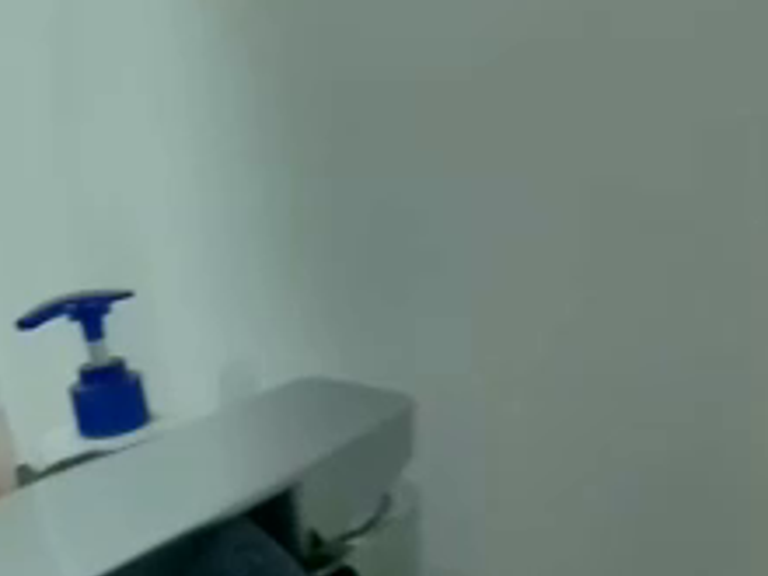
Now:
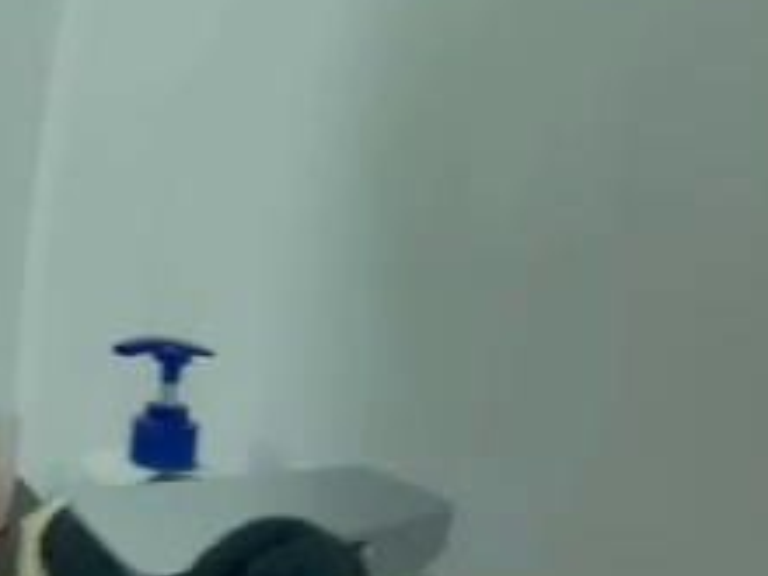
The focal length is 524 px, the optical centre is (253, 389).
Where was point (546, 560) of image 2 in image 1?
[539, 431]
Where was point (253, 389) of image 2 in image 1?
[198, 316]
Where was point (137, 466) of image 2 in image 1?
[86, 437]
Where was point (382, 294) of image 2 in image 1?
[290, 180]
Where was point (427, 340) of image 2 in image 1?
[350, 217]
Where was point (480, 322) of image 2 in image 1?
[400, 182]
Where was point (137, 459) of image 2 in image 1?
[85, 429]
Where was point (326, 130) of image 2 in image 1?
[185, 19]
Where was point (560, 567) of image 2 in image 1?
[556, 436]
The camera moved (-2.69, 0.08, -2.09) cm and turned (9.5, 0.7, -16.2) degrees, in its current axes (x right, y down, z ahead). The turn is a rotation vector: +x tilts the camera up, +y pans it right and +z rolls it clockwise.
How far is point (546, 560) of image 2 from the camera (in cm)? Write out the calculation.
Same point in image 1: (539, 431)
Lens distortion: too large to triangulate
Depth ~ 16.4 cm
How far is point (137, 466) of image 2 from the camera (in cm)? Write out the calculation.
Same point in image 1: (86, 437)
Lens distortion: small
With the camera's turn undone = (86, 437) rotated by (-9.5, -0.7, 16.2) degrees = (56, 474)
Shift in x = 56 - 137 = -81 px
Pixels from centre = 56 - 253 = -197 px
Depth = (focal length * move right - pixels from centre * move ahead) / shift = (524 * (-2.69) - (-197) * (-2.09)) / (-81) = (-1409.56 - 411.73) / (-81) = -1821.29 / (-81) = 22.5 cm
